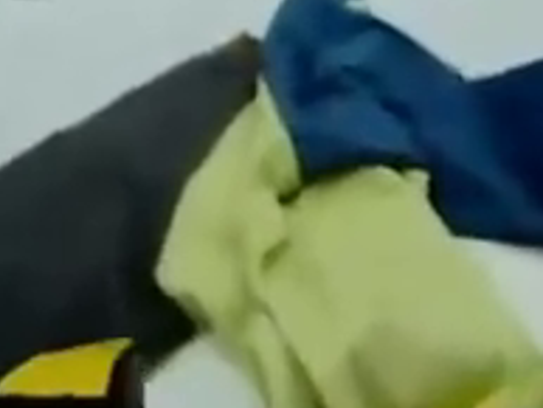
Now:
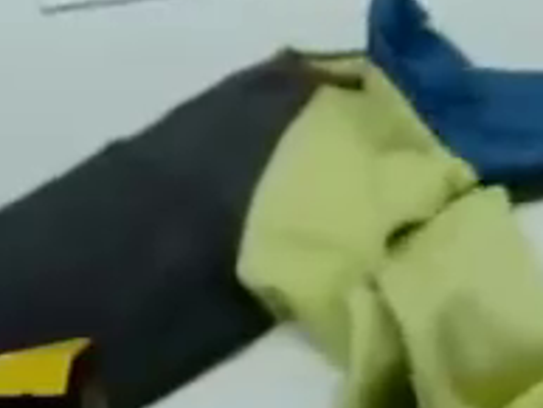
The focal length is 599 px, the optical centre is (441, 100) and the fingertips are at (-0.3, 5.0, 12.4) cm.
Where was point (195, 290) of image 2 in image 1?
[118, 294]
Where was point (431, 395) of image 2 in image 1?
out of view
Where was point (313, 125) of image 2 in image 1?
[251, 115]
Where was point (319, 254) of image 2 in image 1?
[238, 256]
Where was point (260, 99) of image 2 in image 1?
[204, 88]
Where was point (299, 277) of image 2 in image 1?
[217, 281]
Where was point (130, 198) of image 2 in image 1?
[63, 193]
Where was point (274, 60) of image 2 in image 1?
[228, 46]
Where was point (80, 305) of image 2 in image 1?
[6, 308]
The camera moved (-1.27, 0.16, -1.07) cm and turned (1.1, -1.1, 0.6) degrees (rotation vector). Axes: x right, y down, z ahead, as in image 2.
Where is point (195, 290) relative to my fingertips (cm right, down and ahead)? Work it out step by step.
Same point in image 1: (118, 294)
Lens distortion: too large to triangulate
Depth ≈ 21.7 cm
Right of the camera ≈ -9.8 cm
Down from the camera ≈ 7.6 cm
Offset = (right, down, depth) - fingertips = (-9.8, 7.6, 21.7) - (-0.3, 5.0, 12.4) = (-9.5, 2.6, 9.3) cm
If I closed now, would that point be between the fingertips? no
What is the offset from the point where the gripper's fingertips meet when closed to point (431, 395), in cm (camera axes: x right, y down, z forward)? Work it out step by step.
Same point in image 1: out of view, so can't triangulate
Depth ≈ 16.4 cm
Right of the camera ≈ -0.3 cm
Down from the camera ≈ 8.8 cm
Offset = (right, down, depth) - fingertips = (-0.3, 8.8, 16.4) - (-0.3, 5.0, 12.4) = (0.0, 3.8, 4.0) cm
If I closed now, would that point be between the fingertips? no
